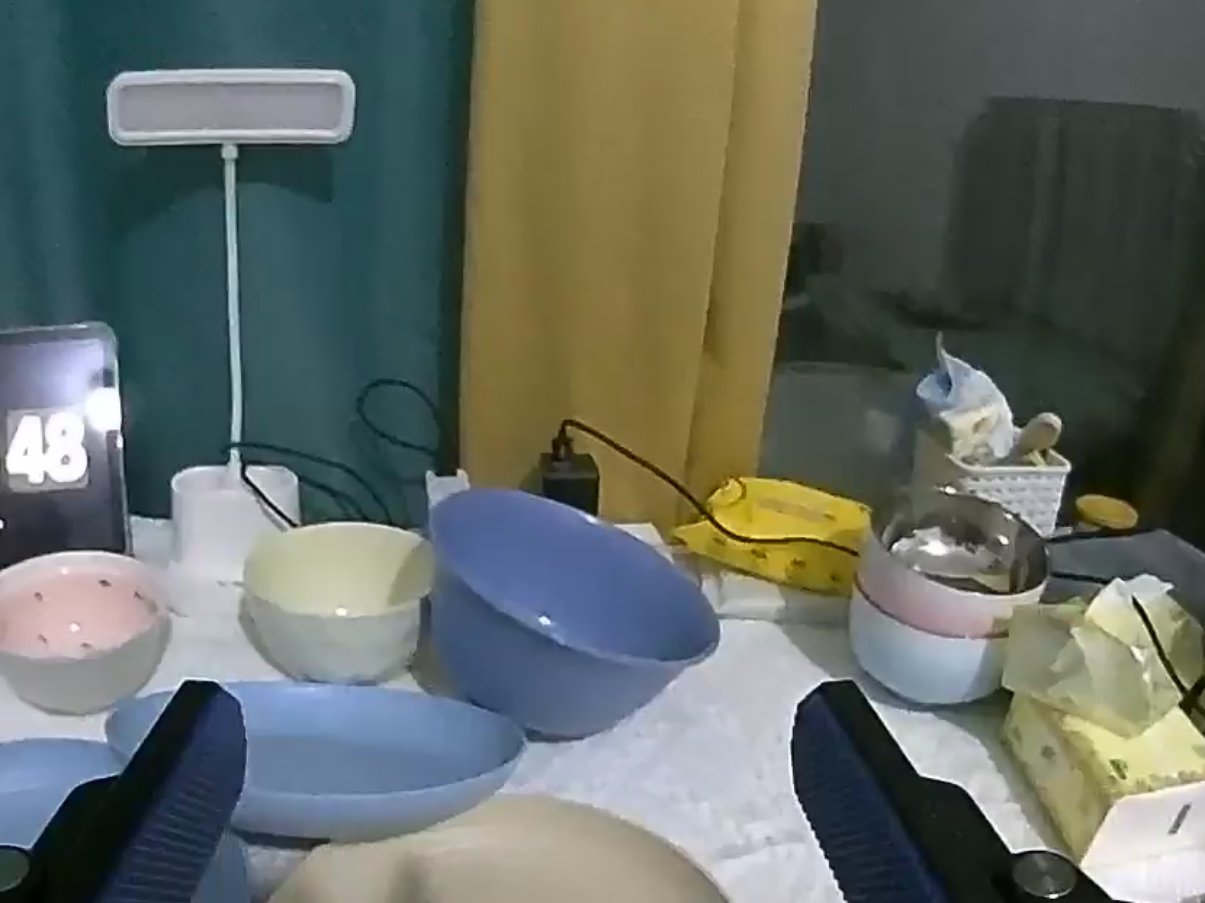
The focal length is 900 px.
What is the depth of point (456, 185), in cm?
64.1
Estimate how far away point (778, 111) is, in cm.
55.3
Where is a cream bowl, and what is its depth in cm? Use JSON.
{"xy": [328, 591], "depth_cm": 56.9}
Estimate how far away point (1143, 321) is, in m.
1.05
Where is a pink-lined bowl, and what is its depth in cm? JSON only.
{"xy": [63, 624], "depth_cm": 50.4}
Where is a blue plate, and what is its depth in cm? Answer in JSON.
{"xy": [337, 761], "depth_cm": 44.4}
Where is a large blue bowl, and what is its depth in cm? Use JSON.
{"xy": [523, 558], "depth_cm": 53.0}
